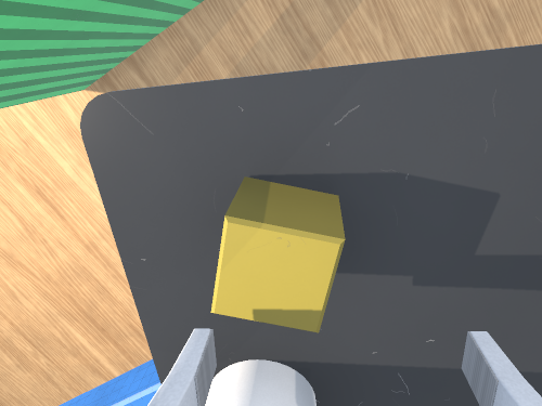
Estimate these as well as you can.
Estimate the distance from the camera to the spot at pixel 49,17.
48.6 cm
Estimate the distance from the camera to the cube near 279,254.
12.1 cm
Estimate the distance from the camera to the spot at pixel 121,354.
129.0 cm
Estimate the distance from the camera to the spot at pixel 476,64.
12.5 cm
